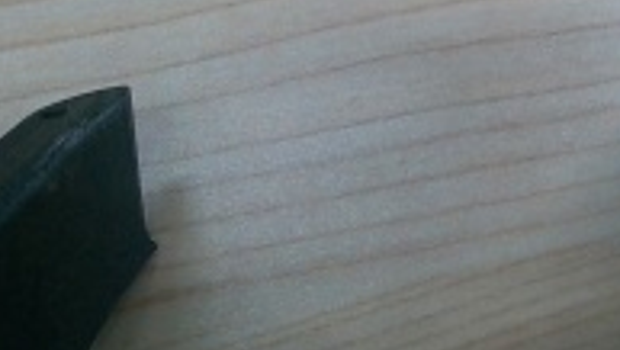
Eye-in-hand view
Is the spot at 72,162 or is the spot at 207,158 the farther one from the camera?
spot at 207,158
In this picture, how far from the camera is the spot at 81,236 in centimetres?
7.8
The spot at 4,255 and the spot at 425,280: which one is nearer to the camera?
spot at 4,255
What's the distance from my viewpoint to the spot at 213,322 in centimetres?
10.0
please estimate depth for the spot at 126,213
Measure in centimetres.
8.7
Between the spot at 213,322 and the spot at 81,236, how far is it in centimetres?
2.9
